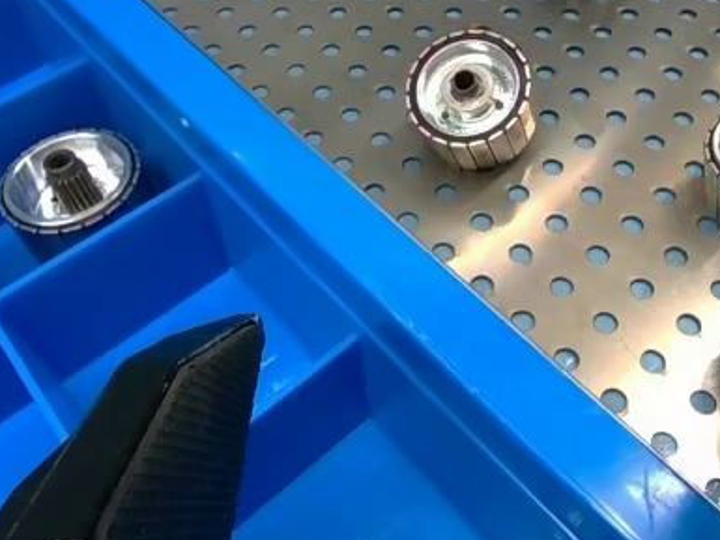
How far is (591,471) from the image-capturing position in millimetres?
101

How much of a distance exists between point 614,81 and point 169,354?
0.671 feet

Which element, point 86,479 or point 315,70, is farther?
point 315,70

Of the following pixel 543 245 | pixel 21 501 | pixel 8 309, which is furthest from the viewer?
pixel 543 245

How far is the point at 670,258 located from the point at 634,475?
0.393 feet

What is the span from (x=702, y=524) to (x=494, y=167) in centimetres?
14.7

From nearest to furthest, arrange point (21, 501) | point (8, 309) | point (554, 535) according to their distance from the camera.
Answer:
point (21, 501) < point (554, 535) < point (8, 309)

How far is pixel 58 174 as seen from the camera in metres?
0.18

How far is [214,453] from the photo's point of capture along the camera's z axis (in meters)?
0.09

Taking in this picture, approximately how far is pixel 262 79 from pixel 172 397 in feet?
0.65

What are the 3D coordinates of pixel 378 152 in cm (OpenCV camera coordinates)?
(0.6, -3.7, 23.4)

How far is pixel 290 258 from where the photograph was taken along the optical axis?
147 millimetres

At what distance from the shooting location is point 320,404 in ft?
0.49

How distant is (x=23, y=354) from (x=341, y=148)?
115 mm

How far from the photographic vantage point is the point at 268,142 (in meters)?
0.14

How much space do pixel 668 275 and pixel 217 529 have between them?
0.15 meters

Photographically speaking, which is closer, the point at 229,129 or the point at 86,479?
the point at 86,479

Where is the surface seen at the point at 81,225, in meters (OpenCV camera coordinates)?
(-0.066, -0.011, 0.183)

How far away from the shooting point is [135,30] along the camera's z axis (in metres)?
0.17

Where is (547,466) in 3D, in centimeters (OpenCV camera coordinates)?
(2.6, 2.8, 10.3)

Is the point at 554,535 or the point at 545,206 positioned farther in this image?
the point at 545,206

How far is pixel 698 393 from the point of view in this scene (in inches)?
7.12

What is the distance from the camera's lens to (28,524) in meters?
0.07
